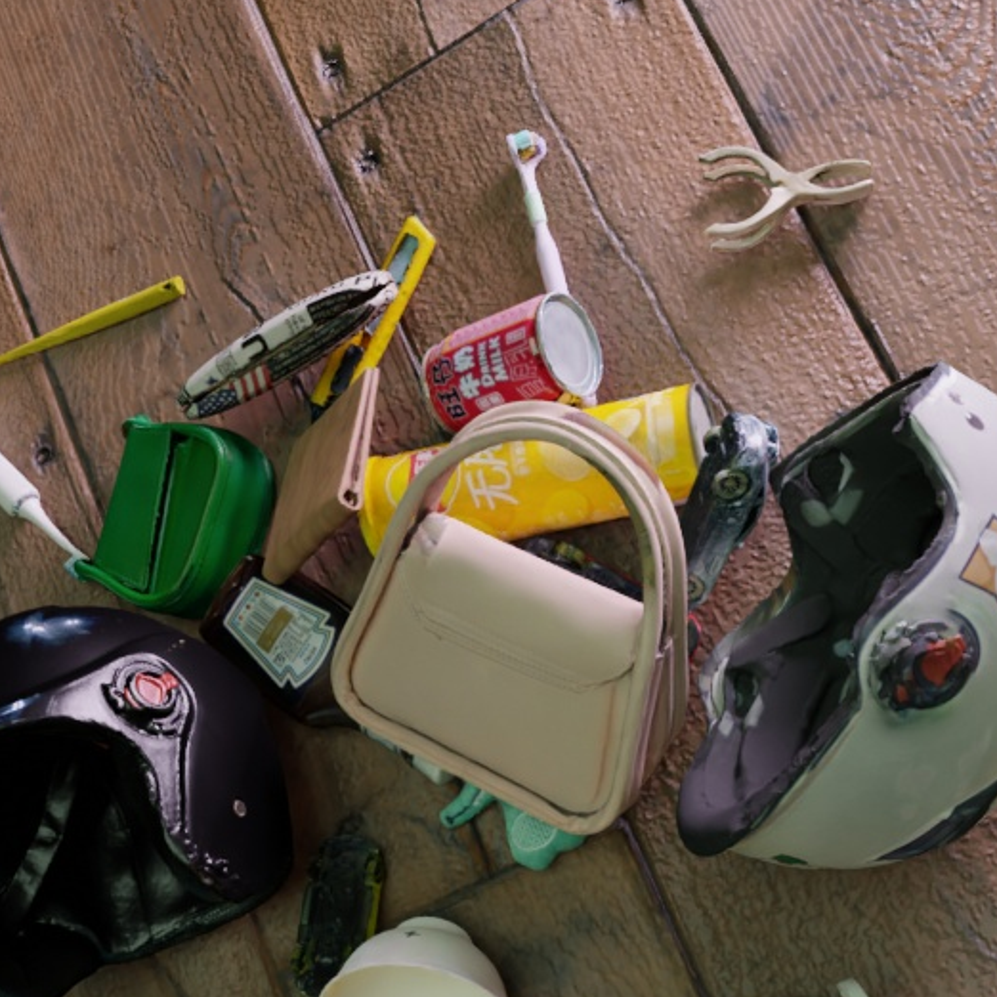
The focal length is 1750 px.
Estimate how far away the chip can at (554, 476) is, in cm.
105.4
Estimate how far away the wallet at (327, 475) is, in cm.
109.8
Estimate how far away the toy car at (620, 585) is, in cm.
103.9
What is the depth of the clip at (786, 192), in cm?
103.5
